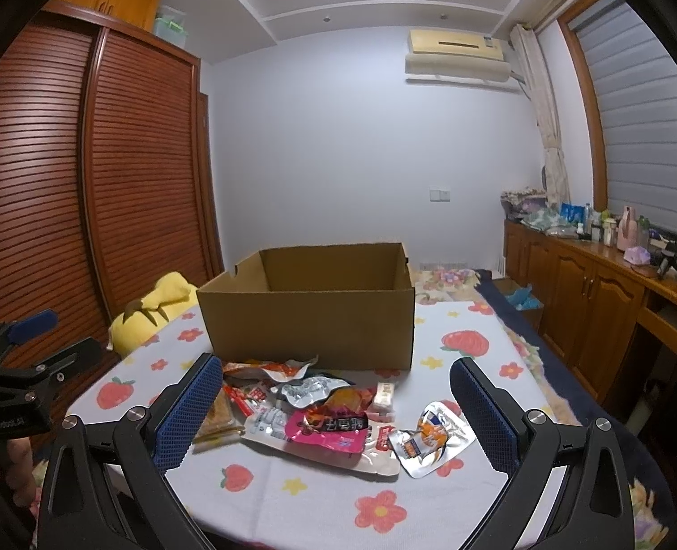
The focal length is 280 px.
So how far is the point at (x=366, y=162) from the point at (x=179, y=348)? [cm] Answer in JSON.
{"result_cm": 198.1}
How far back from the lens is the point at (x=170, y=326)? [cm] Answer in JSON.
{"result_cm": 52.3}
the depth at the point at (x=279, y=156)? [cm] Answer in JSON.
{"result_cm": 212.7}
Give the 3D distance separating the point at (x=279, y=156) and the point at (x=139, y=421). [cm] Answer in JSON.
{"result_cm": 235.5}
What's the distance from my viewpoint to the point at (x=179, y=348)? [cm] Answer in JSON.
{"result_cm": 44.0}
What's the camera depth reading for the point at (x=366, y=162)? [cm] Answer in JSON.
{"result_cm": 205.1}
